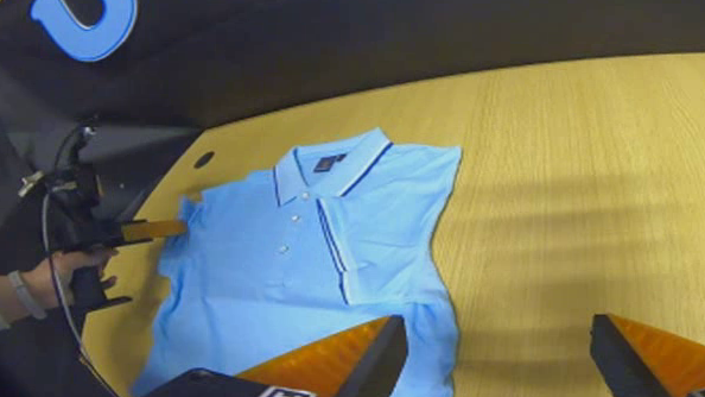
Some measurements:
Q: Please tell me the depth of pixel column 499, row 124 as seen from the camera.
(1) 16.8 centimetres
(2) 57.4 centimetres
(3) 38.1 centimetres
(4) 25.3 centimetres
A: 3
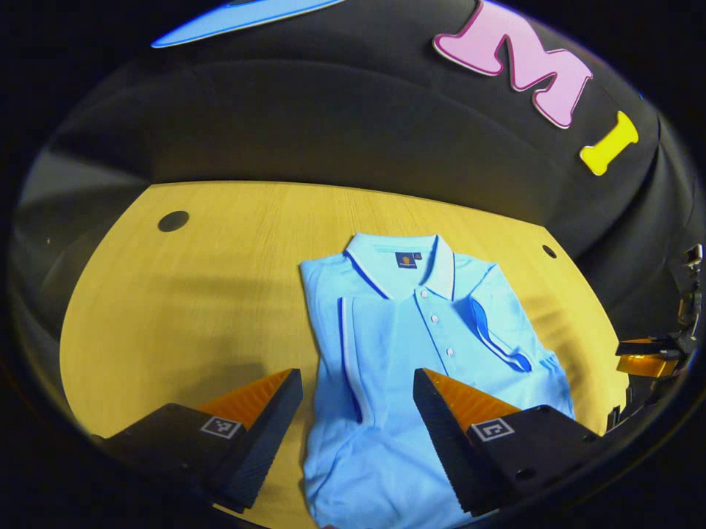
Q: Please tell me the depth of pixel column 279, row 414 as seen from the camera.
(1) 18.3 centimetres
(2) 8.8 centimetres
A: 2
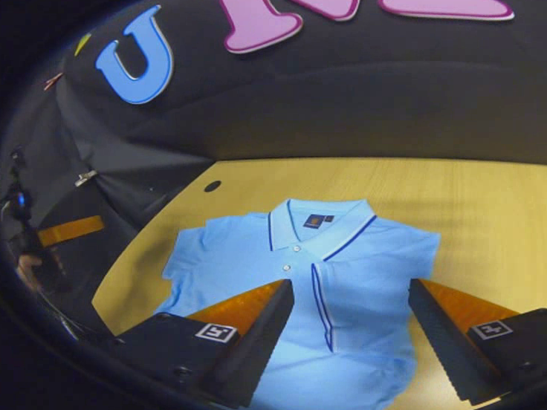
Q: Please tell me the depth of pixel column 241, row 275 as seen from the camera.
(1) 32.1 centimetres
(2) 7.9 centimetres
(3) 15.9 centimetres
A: 1
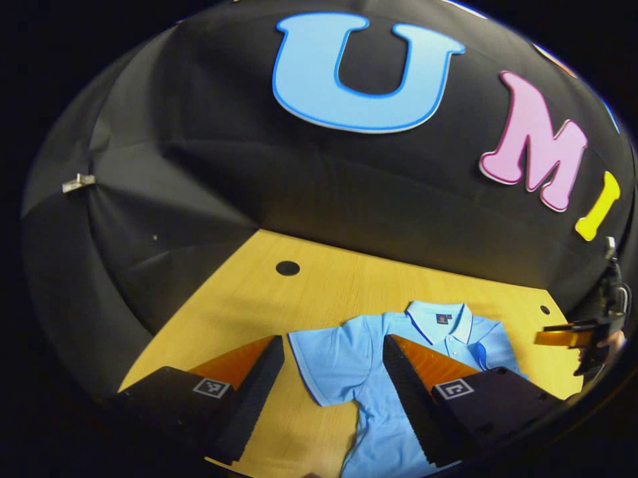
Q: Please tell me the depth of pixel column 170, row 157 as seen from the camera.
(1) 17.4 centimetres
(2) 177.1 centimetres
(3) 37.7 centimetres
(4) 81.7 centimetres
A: 3
